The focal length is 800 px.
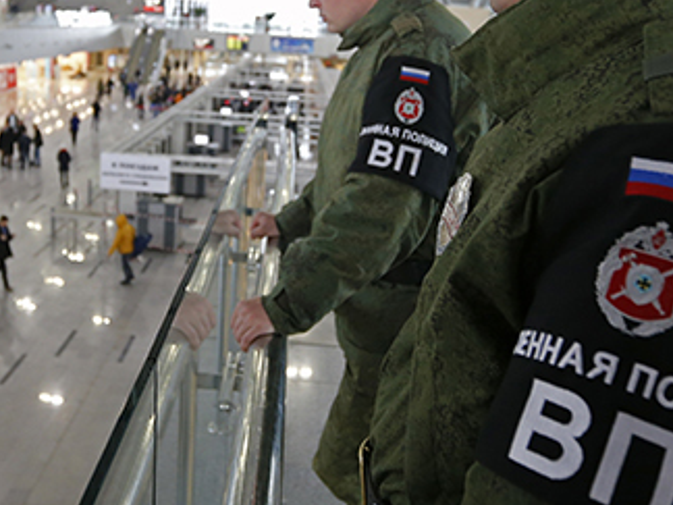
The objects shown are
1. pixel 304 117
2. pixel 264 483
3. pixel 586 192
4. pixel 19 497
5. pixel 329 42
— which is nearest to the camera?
pixel 586 192

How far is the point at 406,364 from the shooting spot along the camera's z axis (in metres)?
1.48

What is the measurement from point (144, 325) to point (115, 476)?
11.6 m

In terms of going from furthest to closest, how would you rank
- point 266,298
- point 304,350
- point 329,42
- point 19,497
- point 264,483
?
point 329,42, point 19,497, point 304,350, point 266,298, point 264,483

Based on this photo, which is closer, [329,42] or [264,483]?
[264,483]

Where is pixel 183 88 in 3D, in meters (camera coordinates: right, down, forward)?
(-8.59, -9.22, 43.65)

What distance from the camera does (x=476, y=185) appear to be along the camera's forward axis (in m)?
1.21

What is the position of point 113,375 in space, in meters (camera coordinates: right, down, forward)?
(-2.99, 1.63, 10.57)

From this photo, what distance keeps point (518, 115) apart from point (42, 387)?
9905 millimetres

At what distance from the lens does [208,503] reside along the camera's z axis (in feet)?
6.40

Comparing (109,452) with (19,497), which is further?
(19,497)

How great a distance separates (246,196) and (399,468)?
2250 millimetres

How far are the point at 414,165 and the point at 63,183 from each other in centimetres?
1889

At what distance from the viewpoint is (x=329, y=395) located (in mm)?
4242

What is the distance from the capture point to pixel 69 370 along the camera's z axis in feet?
34.7

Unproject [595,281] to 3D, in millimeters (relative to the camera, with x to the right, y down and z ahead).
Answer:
(262, 26, 879)

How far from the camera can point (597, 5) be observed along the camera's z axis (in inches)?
41.8

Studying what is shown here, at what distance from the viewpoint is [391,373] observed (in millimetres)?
1543

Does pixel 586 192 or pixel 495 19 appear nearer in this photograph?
pixel 586 192

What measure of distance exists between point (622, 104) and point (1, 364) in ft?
35.6

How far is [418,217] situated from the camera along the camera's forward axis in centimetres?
213

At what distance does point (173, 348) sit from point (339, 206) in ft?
2.14

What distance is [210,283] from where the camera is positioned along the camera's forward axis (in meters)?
2.25
